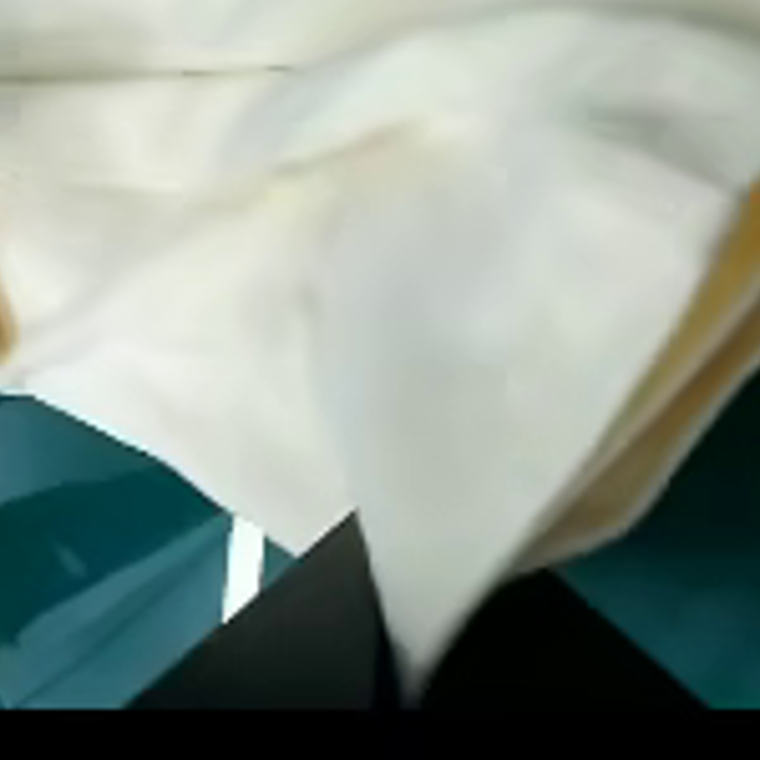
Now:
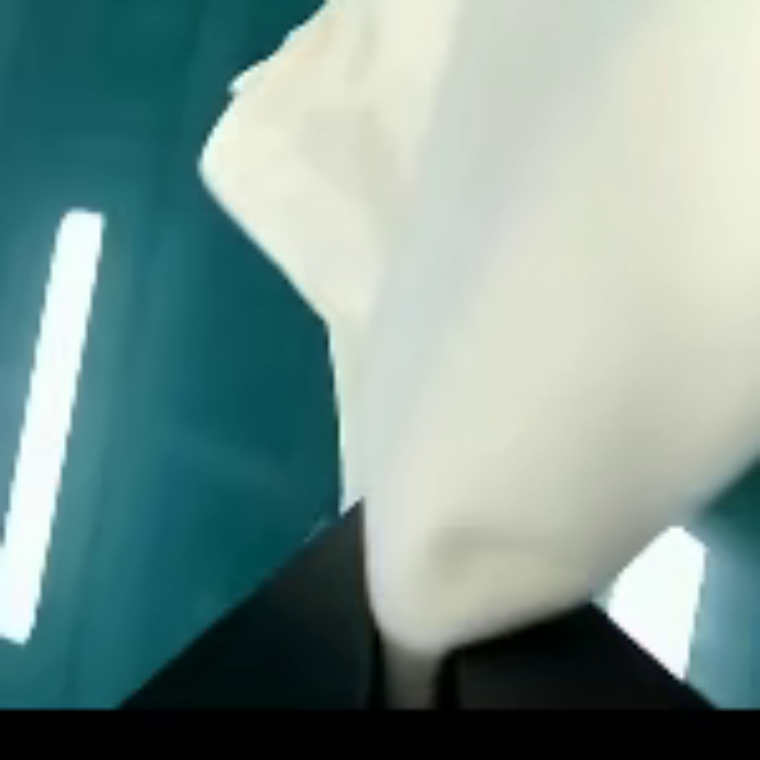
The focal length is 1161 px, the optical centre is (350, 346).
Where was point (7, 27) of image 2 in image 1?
out of view
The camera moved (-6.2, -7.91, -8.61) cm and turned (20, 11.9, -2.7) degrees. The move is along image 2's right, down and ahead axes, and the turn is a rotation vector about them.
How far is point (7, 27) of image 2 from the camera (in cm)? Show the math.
In image 1: out of view, so can't triangulate
Depth by eye ≈ 38.8 cm
